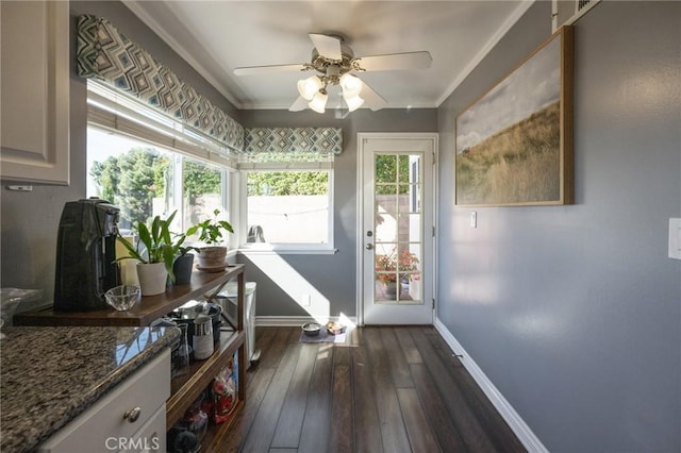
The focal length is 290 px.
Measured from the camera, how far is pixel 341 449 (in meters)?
1.50

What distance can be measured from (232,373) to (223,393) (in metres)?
0.13

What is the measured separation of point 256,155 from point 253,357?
194 centimetres

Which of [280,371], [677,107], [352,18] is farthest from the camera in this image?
[280,371]

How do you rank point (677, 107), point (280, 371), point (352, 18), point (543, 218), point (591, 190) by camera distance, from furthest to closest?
1. point (280, 371)
2. point (352, 18)
3. point (543, 218)
4. point (591, 190)
5. point (677, 107)

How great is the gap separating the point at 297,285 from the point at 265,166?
4.30 ft

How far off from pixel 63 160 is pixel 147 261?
0.50 metres

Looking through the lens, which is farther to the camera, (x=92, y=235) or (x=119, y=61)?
(x=119, y=61)

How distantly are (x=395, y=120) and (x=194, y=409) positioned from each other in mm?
2869

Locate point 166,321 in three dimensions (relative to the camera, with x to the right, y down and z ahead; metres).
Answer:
(-0.82, 0.45, 1.39)

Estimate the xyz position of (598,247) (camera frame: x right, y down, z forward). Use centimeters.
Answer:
(99, 8, 112)

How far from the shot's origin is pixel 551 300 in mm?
1377

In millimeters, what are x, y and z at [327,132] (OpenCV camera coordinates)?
(-133, -943, 2945)

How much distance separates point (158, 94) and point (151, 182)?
0.54 metres

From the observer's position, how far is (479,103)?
2043 millimetres

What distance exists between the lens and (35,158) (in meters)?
0.82

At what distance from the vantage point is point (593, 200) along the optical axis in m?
1.15

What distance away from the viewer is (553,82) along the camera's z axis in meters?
1.32

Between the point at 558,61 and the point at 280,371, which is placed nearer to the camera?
the point at 558,61

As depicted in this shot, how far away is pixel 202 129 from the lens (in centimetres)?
219

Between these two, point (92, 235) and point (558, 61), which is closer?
point (92, 235)

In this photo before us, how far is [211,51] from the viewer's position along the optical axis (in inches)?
81.7

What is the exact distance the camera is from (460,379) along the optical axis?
7.00 ft
